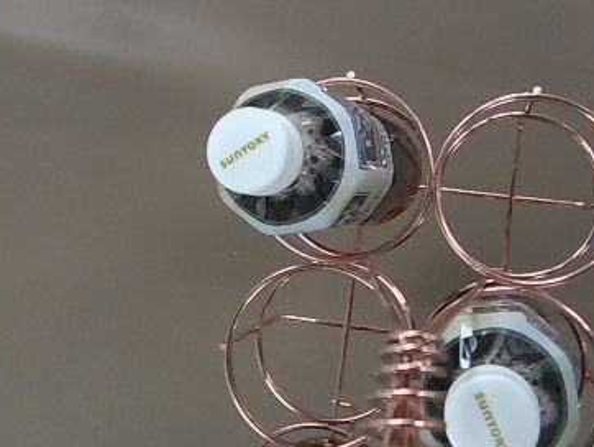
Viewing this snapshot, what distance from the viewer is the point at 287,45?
575 millimetres

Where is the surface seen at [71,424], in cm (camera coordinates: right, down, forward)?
(-17.2, 15.3, 60.7)

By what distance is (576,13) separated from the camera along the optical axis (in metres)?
0.534

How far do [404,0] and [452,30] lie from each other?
0.042 meters

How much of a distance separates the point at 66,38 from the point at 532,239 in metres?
0.390

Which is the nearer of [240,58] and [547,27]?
[547,27]

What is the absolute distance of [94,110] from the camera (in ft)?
1.973

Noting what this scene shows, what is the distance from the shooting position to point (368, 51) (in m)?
0.563

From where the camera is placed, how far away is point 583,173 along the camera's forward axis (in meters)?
0.538

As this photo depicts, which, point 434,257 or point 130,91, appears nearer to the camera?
point 434,257

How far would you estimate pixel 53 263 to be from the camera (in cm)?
60.8

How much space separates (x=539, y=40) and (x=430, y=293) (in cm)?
20.0

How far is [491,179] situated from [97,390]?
338 millimetres

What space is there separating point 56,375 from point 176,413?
0.098m

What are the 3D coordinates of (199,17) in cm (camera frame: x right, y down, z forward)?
(-7.6, -16.0, 58.7)

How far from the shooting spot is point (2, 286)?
2.014ft

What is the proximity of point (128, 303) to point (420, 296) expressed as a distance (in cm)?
22.3

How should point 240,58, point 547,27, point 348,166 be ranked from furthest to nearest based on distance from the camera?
point 240,58, point 547,27, point 348,166

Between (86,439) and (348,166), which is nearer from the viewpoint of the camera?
(348,166)

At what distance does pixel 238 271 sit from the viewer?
1.927 feet

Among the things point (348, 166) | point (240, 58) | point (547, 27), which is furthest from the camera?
point (240, 58)

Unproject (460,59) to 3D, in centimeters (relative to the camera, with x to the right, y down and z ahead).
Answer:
(12.0, -12.0, 55.0)

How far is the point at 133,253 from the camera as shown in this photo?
23.58 inches
